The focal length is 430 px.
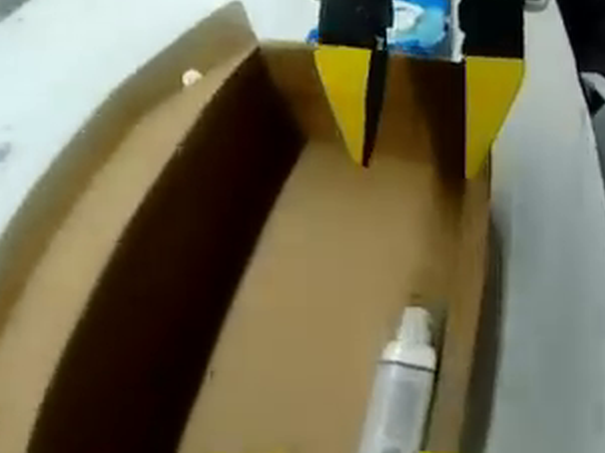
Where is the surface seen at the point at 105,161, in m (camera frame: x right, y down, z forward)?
(-0.166, -0.057, 0.325)

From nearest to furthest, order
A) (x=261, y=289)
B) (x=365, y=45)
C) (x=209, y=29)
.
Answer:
1. (x=365, y=45)
2. (x=261, y=289)
3. (x=209, y=29)

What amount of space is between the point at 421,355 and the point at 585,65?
811 millimetres

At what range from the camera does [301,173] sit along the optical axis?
12.09 inches

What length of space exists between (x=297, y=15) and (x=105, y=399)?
1.513 feet

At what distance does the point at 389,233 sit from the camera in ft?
0.873

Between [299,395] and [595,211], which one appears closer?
[299,395]

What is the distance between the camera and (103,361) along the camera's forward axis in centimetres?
16.8

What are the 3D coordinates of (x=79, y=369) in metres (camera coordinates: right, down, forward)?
(-0.097, 0.057, 0.155)

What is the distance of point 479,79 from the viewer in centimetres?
12.5

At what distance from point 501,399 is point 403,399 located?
67 millimetres

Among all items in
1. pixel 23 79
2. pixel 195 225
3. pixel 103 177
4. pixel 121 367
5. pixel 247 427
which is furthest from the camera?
pixel 23 79

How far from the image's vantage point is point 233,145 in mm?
254

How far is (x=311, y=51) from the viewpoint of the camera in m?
0.258

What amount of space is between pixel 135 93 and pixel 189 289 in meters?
0.210

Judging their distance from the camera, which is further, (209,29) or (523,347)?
(209,29)

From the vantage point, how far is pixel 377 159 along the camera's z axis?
0.307 m

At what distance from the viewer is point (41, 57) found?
536 millimetres

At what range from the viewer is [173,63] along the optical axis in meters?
0.312

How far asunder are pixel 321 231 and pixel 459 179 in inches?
4.21

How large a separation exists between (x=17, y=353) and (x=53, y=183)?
14.0 centimetres

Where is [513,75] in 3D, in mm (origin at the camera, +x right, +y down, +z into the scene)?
(67, -52, 120)

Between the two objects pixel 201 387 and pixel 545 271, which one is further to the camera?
pixel 545 271
